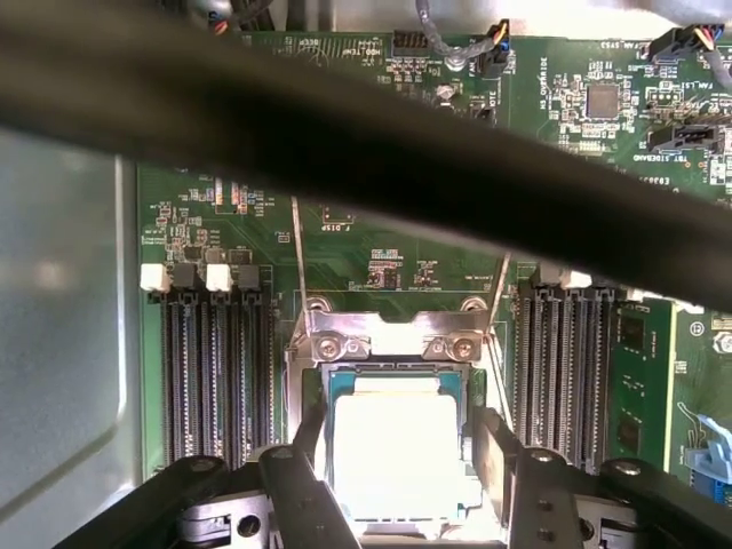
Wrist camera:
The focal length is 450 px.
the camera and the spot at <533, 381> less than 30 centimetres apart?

yes

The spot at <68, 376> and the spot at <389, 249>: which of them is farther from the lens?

the spot at <389, 249>

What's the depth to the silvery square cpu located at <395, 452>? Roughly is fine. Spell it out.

fifteen centimetres

